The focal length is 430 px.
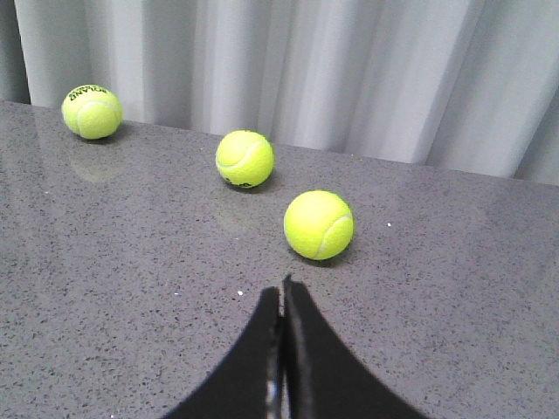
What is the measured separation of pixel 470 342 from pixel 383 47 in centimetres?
38.9

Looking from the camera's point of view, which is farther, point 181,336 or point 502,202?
point 502,202

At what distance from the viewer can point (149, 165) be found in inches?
20.72

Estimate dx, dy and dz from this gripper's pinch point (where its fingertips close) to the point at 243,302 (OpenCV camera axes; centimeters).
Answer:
(-3.1, 5.5, 24.5)

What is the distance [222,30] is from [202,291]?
0.346 m

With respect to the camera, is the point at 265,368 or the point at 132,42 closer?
the point at 265,368

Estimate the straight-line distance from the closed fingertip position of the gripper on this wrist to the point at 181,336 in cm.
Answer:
23.4

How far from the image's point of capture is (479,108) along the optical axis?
61.8 cm

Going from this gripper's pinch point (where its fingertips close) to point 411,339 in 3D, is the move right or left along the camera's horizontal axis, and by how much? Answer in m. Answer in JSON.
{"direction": "right", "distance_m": 0.108}

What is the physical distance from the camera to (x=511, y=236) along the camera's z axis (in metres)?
0.507

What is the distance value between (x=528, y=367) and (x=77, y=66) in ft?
2.089

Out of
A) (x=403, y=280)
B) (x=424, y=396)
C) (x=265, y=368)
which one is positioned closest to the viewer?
(x=265, y=368)

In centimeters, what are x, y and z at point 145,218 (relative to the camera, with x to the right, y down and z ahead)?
(-13.3, 2.0, 43.7)

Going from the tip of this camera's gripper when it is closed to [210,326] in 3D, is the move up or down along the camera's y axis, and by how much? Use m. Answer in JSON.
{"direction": "down", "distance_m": 0.068}

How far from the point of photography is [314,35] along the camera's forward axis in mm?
555

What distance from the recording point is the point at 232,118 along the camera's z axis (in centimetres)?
61.6

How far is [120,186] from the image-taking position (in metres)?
0.480

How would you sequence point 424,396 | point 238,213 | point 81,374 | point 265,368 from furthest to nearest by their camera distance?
1. point 238,213
2. point 424,396
3. point 81,374
4. point 265,368

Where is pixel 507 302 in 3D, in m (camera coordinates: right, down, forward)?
(0.217, 0.097, 0.410)

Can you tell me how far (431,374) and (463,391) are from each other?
0.96 inches

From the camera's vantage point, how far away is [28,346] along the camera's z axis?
0.989ft

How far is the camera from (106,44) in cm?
58.4

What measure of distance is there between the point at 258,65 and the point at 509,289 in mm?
402

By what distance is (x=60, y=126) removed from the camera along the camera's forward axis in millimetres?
574

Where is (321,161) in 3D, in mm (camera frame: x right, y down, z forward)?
(63, -53, 601)

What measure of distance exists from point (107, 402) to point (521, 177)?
64.7cm

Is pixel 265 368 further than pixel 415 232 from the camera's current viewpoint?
No
